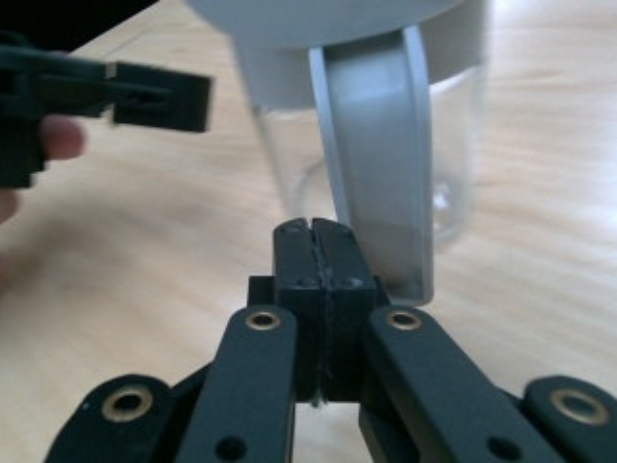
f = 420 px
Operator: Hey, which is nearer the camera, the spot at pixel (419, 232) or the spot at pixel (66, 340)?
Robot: The spot at pixel (419, 232)
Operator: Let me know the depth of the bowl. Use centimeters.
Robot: Can't see any bowl
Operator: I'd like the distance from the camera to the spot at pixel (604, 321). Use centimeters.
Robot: Roughly 12.9 cm
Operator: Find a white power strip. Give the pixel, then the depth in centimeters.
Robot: White power strip not found
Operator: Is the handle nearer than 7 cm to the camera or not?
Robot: No
